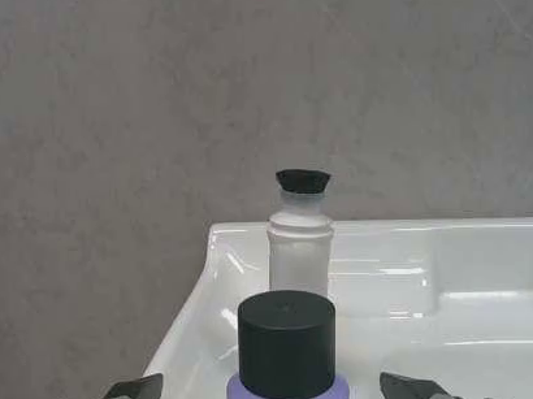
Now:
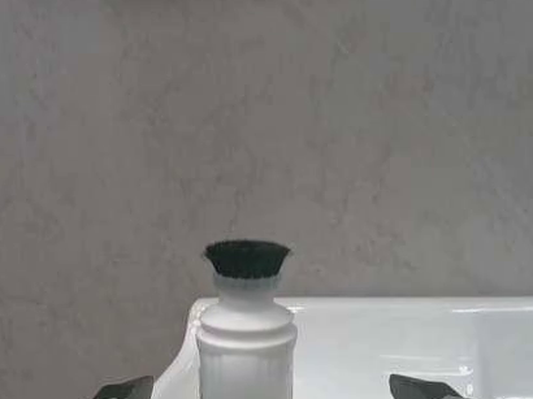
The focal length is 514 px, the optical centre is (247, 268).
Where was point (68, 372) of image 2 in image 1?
[95, 289]
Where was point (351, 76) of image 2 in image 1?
[341, 42]
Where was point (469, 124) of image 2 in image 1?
[430, 85]
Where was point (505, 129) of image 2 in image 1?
[456, 89]
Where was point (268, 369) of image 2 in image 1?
[321, 252]
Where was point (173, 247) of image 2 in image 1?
[190, 181]
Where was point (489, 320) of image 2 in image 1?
[439, 235]
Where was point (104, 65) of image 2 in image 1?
[132, 24]
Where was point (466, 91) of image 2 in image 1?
[428, 59]
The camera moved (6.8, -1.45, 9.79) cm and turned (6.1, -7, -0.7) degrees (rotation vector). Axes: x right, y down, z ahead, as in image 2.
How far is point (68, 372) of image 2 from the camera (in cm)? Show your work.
In image 1: (95, 289)
Lens distortion: small
Without the rotation = (95, 289) rotated by (-6.1, 7, 0.7) degrees = (160, 342)
Disparity in x = 160 - 68 = 92 px
Pixels from centre = 160 - 247 = -87 px
Depth = (focal length · move right - pixels from centre · move ahead) / disparity = (514 · 6.8 - (-87) · 9.79) / 92 = (3495.2 - (-851.73)) / 92 = 4346.93 / 92 = 47.2 cm
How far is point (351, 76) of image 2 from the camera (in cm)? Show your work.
In image 1: (341, 42)
Lens distortion: small
Without the rotation = (341, 42) rotated by (-6.1, 7, 0.7) degrees = (405, 101)
Disparity in x = 405 - 351 = 54 px
Pixels from centre = 405 - 247 = 158 px
Depth = (focal length · move right - pixels from centre · move ahead) / disparity = (514 · 6.8 - 158 · 9.79) / 54 = (3495.2 - 1546.82) / 54 = 1948.38 / 54 = 36.1 cm
